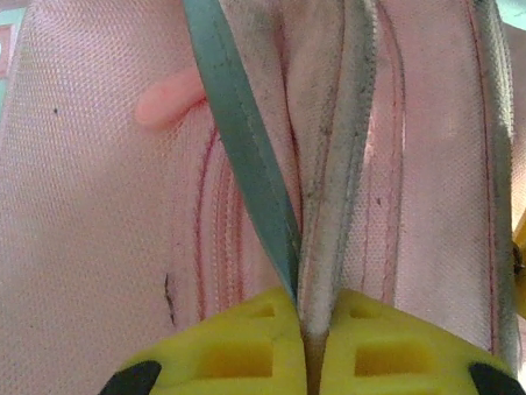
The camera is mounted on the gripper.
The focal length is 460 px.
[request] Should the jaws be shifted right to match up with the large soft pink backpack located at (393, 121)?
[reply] Yes.
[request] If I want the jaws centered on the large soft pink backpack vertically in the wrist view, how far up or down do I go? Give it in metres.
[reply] Up 0.027 m.
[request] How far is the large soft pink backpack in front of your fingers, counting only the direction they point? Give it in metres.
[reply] 0.037 m.
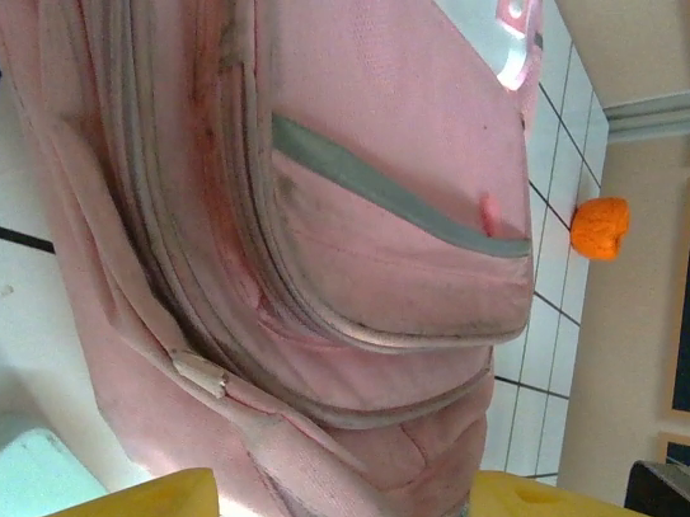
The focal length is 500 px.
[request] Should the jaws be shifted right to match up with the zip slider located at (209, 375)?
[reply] No.
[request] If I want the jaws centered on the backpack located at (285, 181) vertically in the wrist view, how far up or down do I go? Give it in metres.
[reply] Up 0.043 m.
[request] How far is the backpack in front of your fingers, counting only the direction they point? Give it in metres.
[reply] 0.067 m.
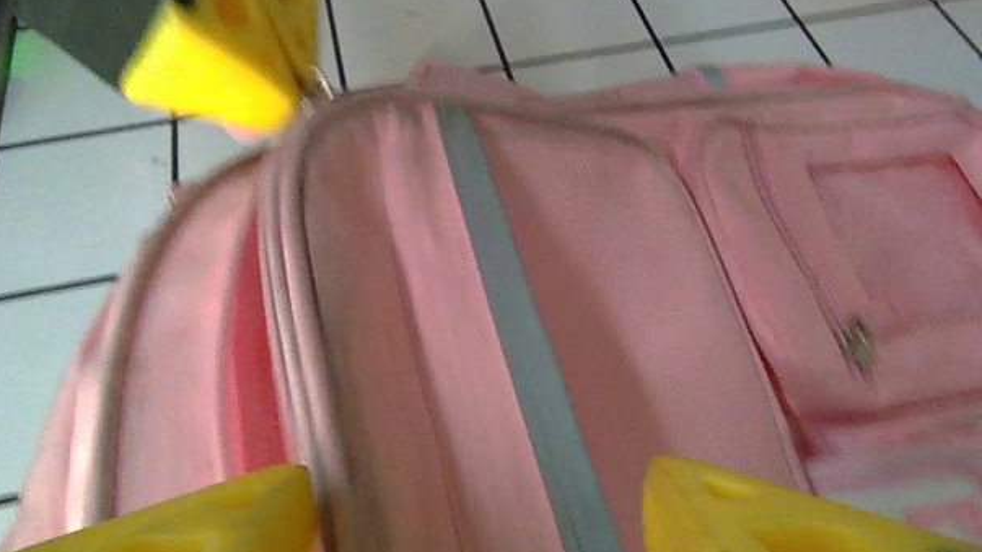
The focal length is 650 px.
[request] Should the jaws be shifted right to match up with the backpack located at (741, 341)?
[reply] Yes.
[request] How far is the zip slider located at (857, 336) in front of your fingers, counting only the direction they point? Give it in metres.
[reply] 0.116 m.
